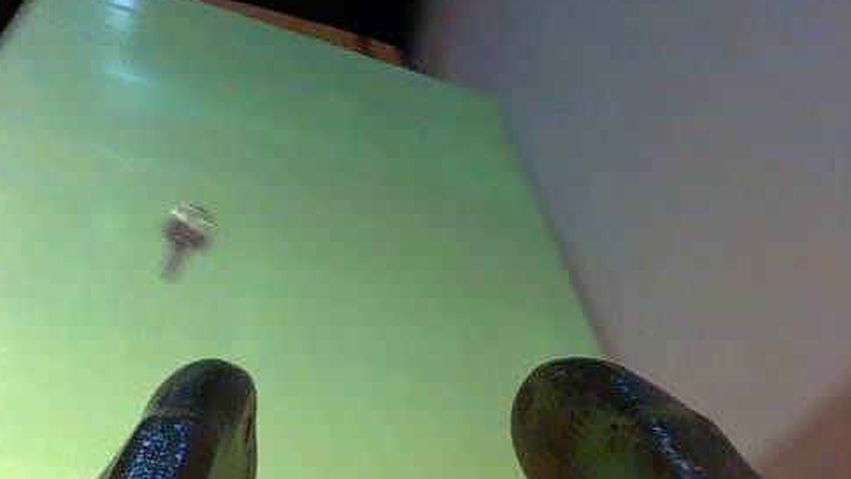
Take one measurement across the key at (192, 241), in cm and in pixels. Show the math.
Physical size ≈ 2.5 cm
Edge pixels: (165, 240), (208, 242)
Size in pixels = √((208 − 165)² + (242 − 240)²) = 43 px
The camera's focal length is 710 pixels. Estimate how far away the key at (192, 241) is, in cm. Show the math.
Distance from the camera = focal length × physical size ÷ size in pixels = 710 × 2.5 ÷ 43 = 41.3 cm
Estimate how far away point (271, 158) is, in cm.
50.5
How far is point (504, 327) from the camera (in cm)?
45.5
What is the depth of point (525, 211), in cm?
56.8
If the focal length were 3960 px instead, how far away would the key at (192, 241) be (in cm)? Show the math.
Distance from the camera = focal length × physical size ÷ size in pixels = 3960 × 2.5 ÷ 43 = 230.2 cm
